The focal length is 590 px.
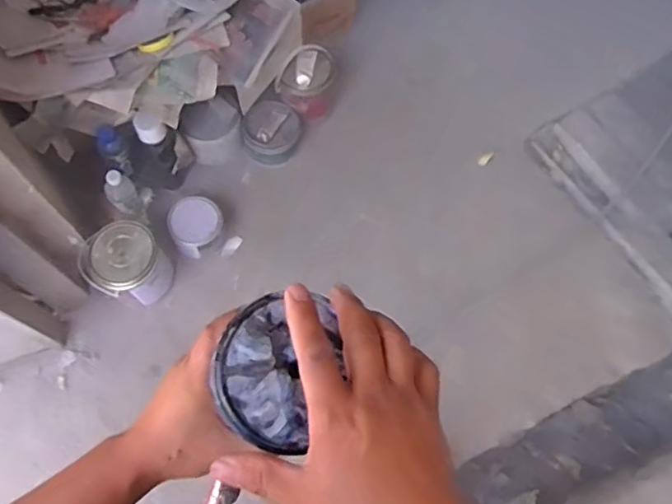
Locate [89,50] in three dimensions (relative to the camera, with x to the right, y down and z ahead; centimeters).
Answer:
(-54.7, -44.6, 131.6)

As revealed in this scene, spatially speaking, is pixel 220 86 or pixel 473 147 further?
pixel 473 147

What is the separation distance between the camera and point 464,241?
1603 millimetres

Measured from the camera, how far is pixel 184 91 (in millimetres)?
1321

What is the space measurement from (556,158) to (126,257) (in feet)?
4.03

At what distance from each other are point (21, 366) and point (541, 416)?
1267 millimetres

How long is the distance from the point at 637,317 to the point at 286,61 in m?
1.14

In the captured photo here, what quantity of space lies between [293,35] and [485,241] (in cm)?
74.1

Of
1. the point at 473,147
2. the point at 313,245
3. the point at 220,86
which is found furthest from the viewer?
the point at 473,147

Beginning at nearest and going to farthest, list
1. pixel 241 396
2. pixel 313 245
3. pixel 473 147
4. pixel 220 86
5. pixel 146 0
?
pixel 241 396 → pixel 146 0 → pixel 220 86 → pixel 313 245 → pixel 473 147

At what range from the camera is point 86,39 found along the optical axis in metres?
1.33

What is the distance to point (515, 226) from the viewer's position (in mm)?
1649

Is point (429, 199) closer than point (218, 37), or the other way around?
point (218, 37)

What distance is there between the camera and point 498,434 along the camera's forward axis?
142.0 centimetres

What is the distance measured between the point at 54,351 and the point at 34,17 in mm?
768

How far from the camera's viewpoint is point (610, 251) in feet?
5.30

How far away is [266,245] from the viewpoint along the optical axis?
1540 millimetres

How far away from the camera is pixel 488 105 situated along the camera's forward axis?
1786 mm

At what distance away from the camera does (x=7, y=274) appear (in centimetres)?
123.7

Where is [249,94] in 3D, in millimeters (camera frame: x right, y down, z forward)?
(-212, -388, 1461)

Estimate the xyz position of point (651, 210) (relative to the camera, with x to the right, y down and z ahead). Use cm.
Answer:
(86.5, -11.4, 163.0)

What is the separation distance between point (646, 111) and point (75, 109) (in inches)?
60.70

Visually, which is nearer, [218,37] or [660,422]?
[218,37]
